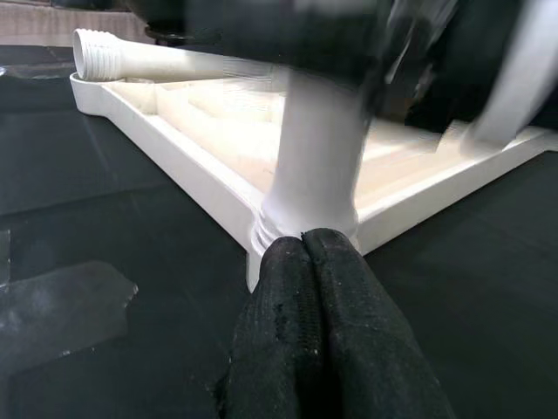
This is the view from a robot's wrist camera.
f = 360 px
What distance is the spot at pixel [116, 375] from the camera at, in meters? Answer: approximately 0.142 meters
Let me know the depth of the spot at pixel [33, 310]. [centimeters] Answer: approximately 16.0 centimeters
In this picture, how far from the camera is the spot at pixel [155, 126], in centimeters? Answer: approximately 26.2 centimeters
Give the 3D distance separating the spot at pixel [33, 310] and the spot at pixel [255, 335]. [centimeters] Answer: approximately 14.9 centimeters
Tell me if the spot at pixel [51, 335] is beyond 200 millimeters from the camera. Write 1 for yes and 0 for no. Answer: 0
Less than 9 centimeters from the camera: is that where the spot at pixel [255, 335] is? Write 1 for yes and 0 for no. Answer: 1
